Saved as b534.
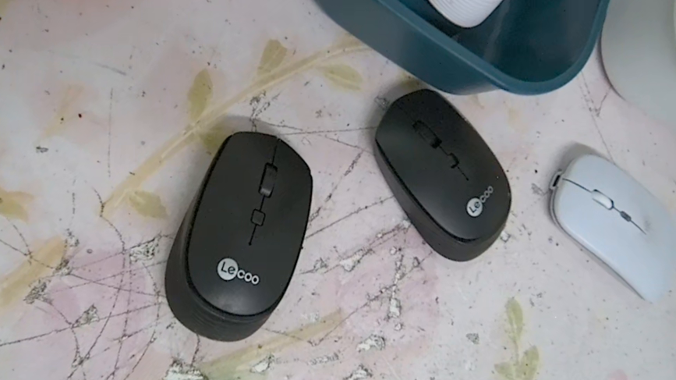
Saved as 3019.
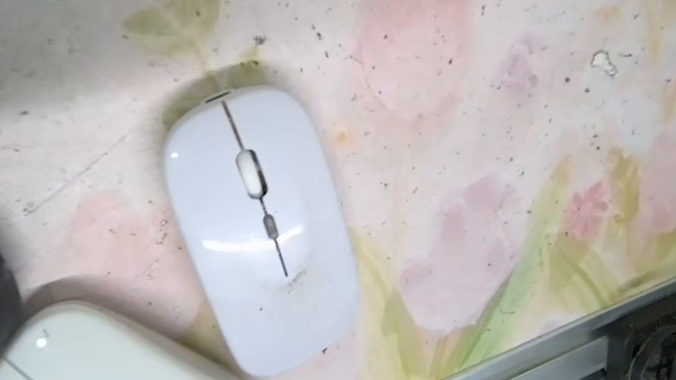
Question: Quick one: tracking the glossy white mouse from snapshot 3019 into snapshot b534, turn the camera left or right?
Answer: right

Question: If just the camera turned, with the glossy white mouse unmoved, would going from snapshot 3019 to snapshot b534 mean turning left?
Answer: yes

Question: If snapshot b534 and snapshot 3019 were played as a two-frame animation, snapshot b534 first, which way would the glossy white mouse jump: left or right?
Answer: left

